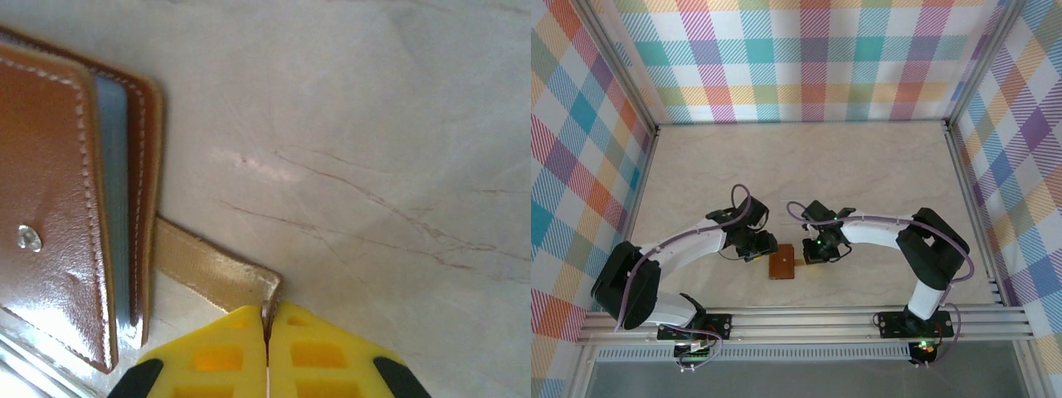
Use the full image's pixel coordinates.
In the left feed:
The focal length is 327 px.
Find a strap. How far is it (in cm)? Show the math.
Position in the image: (208, 269)
Endpoints: (155, 233), (275, 306)
Size in pixels = √((275 − 155)² + (306 − 233)²) = 140 px
Physical size ≈ 4.3 cm
Depth = focal length × physical size / size in pixels = 327 × 4.3 / 140 = 10.0 cm
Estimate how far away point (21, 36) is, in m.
0.092
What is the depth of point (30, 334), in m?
0.188
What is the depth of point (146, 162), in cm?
8.5
